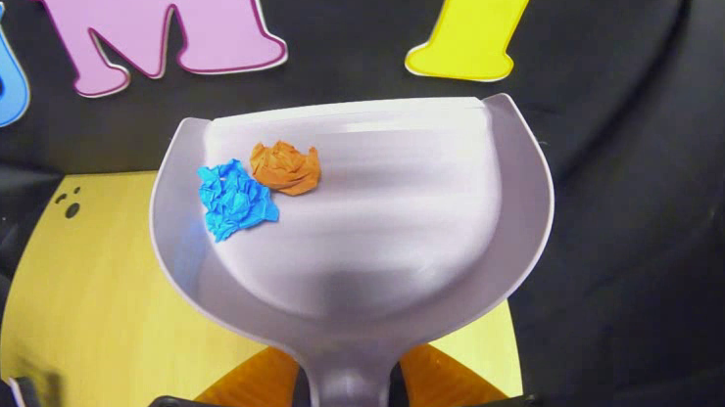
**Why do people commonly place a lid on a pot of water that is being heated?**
A lid retains heat and helps the water to boil sooner.

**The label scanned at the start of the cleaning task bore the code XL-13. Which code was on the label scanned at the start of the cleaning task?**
The code on the scanned label was XL-13.

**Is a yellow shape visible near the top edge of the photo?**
Yes, a yellow shape is visible near the top edge.

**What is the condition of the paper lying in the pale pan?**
Crumpled

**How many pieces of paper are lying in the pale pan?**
Two pieces

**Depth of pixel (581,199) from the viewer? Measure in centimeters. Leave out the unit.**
55.4

